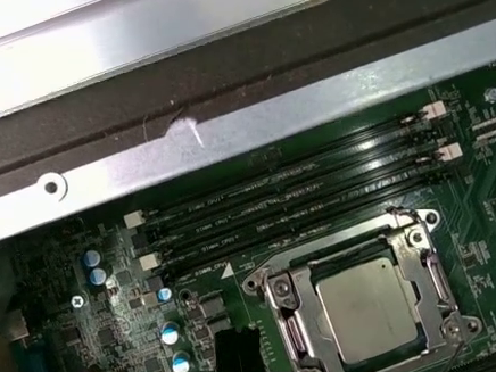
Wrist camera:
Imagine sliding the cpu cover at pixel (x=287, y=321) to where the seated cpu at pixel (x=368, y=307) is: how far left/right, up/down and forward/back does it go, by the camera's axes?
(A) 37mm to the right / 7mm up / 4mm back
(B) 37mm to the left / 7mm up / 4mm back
(A)

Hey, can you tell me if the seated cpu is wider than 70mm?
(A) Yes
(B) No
(B)

